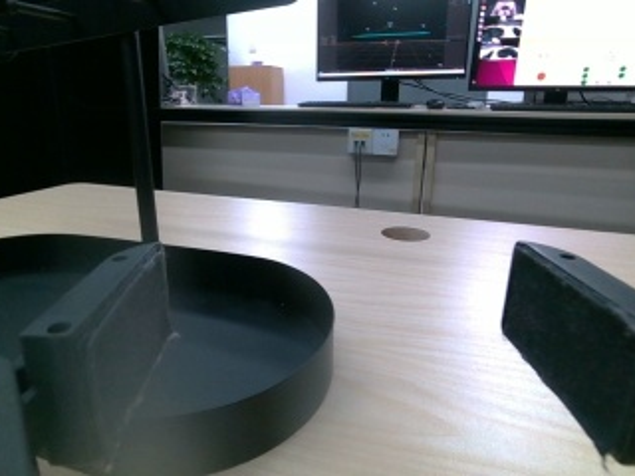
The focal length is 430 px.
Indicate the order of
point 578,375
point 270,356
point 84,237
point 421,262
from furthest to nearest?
point 421,262 → point 84,237 → point 270,356 → point 578,375

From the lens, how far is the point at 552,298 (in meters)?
0.09

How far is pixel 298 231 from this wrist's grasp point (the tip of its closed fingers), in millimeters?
351

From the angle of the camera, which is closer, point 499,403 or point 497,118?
point 499,403

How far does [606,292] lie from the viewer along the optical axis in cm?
7.6

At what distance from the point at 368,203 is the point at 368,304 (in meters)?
1.27

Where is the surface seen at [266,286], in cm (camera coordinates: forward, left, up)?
(28.5, 3.4, -3.2)

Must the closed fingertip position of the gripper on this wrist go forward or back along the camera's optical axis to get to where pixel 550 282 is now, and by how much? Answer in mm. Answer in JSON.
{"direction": "back", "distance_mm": 26}

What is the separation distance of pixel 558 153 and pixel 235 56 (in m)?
1.68

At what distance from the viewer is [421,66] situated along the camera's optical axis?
167.6cm

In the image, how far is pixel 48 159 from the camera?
107.0cm

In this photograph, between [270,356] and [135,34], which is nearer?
[270,356]

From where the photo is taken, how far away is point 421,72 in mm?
1681

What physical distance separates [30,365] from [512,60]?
1771 millimetres

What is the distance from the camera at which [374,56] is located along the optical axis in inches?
67.90

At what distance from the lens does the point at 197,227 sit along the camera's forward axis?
1.559 feet

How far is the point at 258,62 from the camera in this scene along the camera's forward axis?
2.25m

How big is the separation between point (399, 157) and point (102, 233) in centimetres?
117.0

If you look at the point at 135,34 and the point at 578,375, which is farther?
the point at 135,34

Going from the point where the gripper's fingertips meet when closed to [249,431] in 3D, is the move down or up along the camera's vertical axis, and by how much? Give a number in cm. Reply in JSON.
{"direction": "down", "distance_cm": 6.7}

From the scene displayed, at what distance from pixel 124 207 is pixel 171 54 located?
1669 mm

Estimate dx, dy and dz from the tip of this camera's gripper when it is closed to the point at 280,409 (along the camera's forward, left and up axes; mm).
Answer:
(56, 18, -61)

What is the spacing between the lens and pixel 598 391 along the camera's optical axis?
0.245ft

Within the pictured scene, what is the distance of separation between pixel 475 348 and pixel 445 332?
2.2 cm

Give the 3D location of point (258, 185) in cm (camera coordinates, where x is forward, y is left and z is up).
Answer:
(167.0, 22.9, 20.4)

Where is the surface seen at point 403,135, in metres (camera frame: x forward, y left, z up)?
(1.444, -0.284, 0.339)

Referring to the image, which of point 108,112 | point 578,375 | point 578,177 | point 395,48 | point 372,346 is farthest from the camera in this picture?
point 395,48
